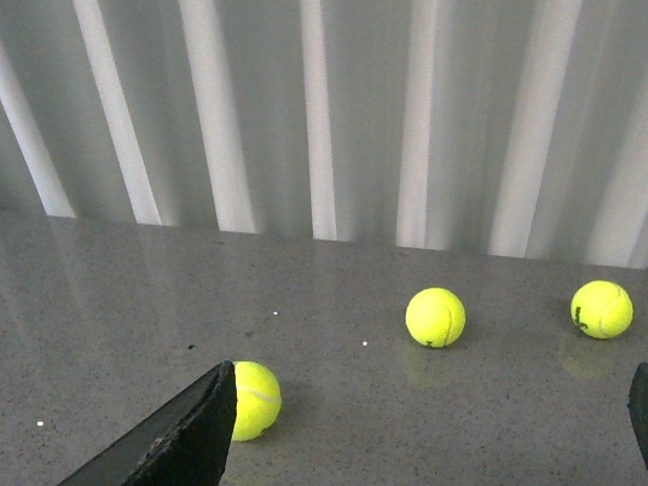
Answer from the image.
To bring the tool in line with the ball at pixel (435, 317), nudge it right.
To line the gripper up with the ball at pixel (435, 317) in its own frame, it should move 4.7 centimetres right and 22.7 centimetres down.
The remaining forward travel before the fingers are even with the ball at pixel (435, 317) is 35.7 centimetres.
